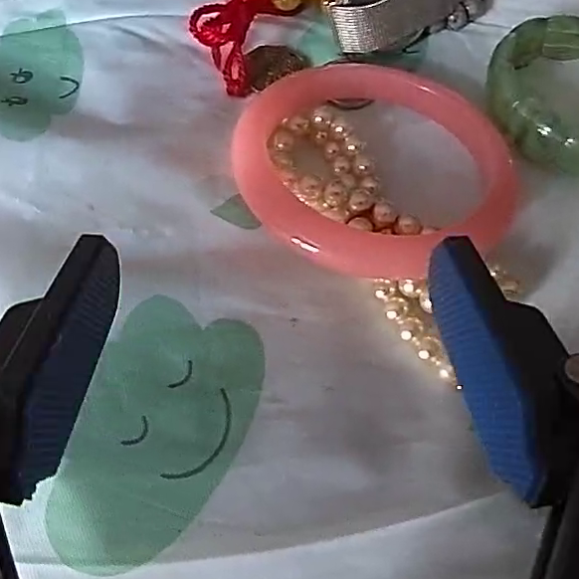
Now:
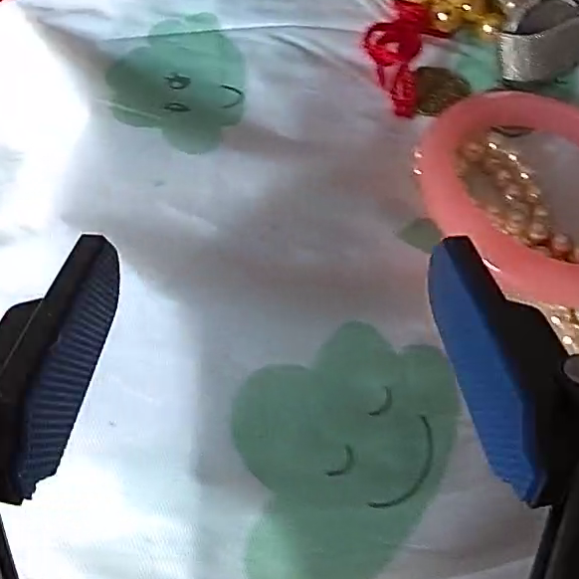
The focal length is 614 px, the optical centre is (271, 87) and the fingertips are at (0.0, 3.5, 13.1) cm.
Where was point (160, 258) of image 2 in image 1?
out of view
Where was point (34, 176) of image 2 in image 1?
out of view
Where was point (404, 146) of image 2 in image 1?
[229, 125]
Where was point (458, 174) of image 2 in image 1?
[277, 148]
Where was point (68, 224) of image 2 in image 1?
out of view
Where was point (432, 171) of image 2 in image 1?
[244, 146]
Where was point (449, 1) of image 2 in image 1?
out of view
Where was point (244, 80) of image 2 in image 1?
[81, 70]
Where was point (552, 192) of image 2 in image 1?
[386, 163]
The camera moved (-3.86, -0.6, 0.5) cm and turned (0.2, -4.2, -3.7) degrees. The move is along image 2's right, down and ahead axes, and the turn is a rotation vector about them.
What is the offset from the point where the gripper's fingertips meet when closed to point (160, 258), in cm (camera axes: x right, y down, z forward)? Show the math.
In image 1: out of view, so can't triangulate
Depth by eye ≈ 14.2 cm
Right of the camera ≈ -2.7 cm
Down from the camera ≈ 4.1 cm
From the fingertips = (right, down, depth) - fingertips = (-2.7, 4.1, 14.2) - (0.0, 3.5, 13.1) = (-2.7, 0.6, 1.1) cm
Is that point where the fingertips would close? maybe
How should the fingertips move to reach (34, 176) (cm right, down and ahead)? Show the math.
In image 1: out of view, so can't triangulate
Depth by eye ≈ 16.4 cm
Right of the camera ≈ -6.8 cm
Down from the camera ≈ 2.5 cm
From the fingertips = (right, down, depth) - fingertips = (-6.8, 2.5, 16.4) - (0.0, 3.5, 13.1) = (-6.8, -1.0, 3.3) cm
Is that point where the fingertips would close? no
